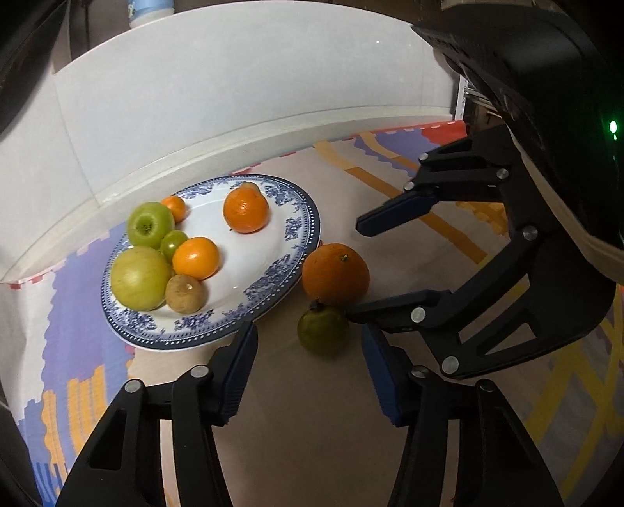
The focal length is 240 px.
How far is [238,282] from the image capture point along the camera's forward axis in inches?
6.69

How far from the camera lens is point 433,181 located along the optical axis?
0.388 feet

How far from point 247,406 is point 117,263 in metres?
0.13

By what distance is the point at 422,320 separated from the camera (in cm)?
9.2

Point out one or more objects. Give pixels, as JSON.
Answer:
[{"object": "green light", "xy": [613, 127]}]

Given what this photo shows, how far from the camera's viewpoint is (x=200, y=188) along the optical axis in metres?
0.26

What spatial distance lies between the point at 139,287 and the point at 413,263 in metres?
0.20

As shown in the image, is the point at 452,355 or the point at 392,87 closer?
the point at 452,355

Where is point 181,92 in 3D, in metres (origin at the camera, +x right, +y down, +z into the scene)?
(-0.149, -0.202, 0.196)

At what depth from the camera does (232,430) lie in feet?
0.34

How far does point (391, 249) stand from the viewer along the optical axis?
0.19 m

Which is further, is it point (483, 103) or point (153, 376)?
point (483, 103)

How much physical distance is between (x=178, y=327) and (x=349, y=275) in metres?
0.12

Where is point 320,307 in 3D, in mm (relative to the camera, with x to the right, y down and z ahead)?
(6, 23, 128)

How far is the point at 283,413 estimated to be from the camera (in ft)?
0.36

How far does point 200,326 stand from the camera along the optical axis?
0.450 ft

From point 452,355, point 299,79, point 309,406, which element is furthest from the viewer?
point 299,79

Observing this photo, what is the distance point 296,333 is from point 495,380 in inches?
5.38
